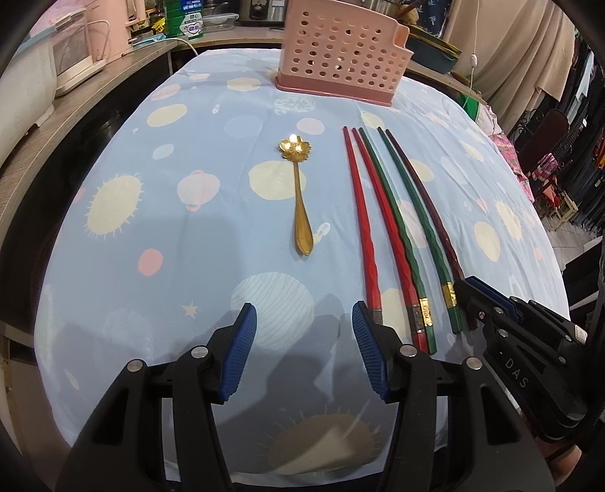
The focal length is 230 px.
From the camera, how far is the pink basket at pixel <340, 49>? 0.217 m
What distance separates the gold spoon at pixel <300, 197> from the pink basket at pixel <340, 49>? 0.223 m
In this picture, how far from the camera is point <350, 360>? 0.121 m
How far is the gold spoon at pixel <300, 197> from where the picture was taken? 0.175 m
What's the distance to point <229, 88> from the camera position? 0.252 m
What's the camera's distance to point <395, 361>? 0.072 m
